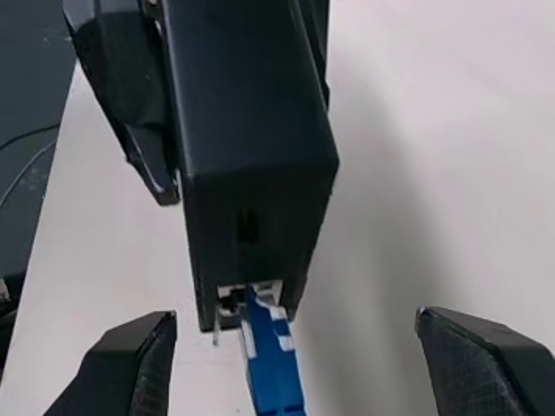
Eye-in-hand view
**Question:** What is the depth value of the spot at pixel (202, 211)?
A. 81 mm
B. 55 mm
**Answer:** A. 81 mm

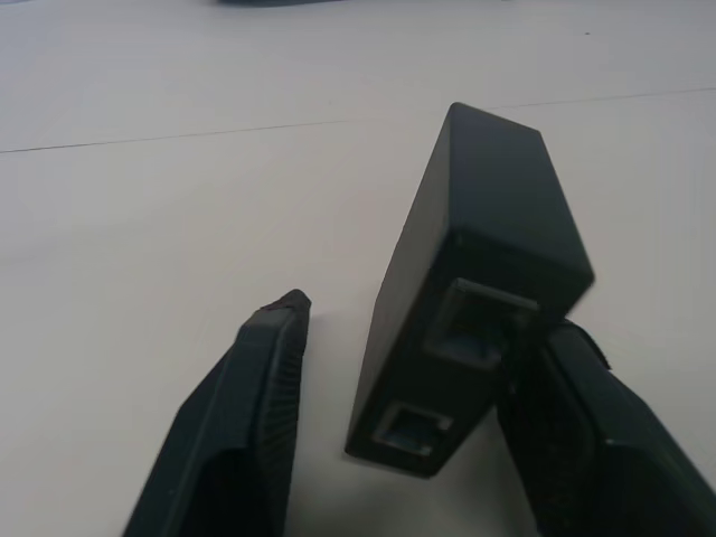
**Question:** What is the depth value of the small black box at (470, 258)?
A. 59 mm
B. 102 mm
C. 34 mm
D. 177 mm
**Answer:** A. 59 mm

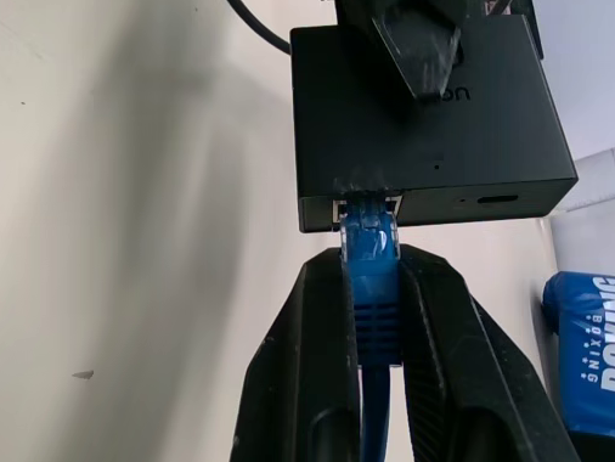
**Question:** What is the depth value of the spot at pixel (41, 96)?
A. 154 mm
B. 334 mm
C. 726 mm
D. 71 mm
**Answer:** A. 154 mm

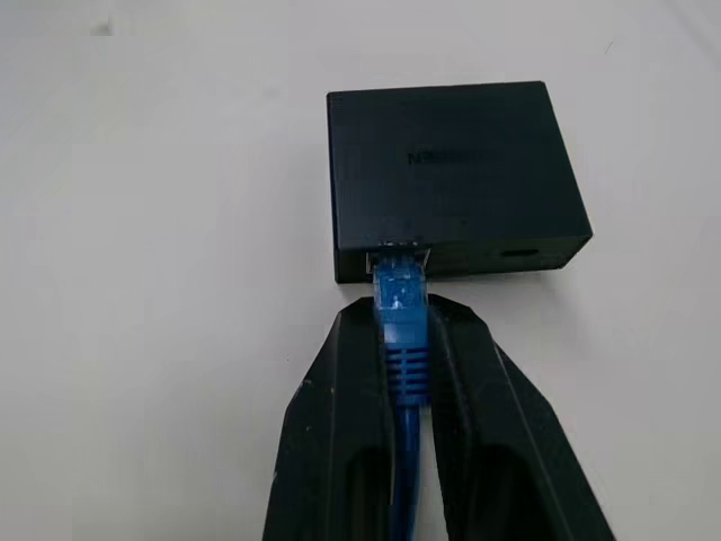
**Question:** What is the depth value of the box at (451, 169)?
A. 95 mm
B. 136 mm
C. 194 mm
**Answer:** A. 95 mm

